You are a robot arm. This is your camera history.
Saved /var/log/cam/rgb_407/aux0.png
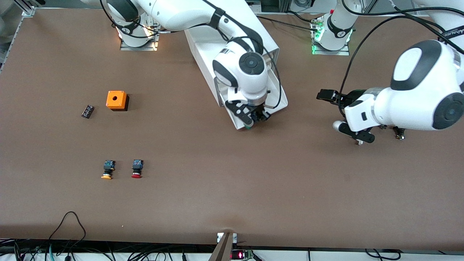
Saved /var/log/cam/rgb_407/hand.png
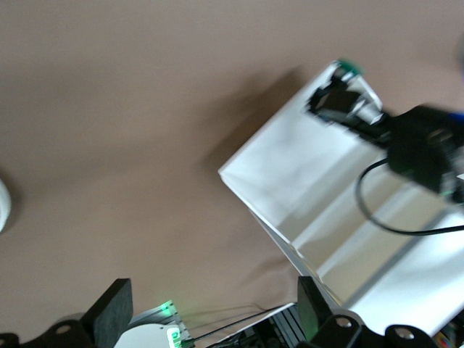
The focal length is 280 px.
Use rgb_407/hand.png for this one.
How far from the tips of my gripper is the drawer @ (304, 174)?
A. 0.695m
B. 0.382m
B.
